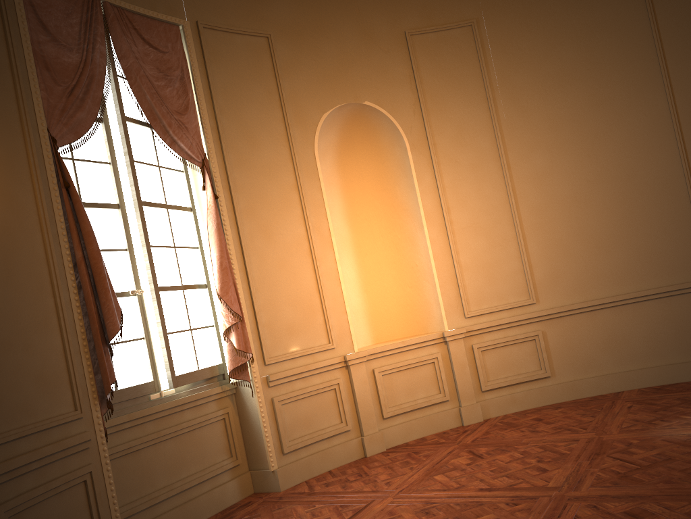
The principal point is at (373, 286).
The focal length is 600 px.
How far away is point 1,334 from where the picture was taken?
9.76 feet

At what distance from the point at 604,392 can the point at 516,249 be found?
1586 mm

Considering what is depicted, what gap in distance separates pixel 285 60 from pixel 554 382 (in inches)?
152

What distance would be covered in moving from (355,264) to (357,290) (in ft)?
0.86

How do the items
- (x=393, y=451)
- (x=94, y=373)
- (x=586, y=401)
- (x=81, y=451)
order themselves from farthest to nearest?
(x=586, y=401) > (x=393, y=451) > (x=94, y=373) > (x=81, y=451)

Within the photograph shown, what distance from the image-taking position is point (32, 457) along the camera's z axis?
2945 mm

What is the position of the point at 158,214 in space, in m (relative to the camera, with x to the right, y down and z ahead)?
(-1.58, -0.53, 4.39)

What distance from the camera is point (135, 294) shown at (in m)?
4.17

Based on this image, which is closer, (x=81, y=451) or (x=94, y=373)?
(x=81, y=451)

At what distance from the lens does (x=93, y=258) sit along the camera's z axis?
3543mm

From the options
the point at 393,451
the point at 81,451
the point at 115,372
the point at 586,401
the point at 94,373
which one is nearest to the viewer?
the point at 81,451

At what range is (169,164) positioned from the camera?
4.64 metres

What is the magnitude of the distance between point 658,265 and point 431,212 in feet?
7.06

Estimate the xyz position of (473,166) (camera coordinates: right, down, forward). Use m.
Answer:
(0.97, -1.16, 5.78)

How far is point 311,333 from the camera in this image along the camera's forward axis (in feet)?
16.6

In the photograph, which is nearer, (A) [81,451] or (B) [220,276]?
(A) [81,451]

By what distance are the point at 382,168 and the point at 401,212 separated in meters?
0.49

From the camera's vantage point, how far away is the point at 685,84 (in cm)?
536

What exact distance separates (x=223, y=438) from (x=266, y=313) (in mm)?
1014

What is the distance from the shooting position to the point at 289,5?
540 cm

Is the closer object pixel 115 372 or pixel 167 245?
pixel 115 372

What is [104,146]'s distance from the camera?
421 centimetres

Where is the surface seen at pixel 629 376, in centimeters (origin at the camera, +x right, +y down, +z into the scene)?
(240, 84, 560)
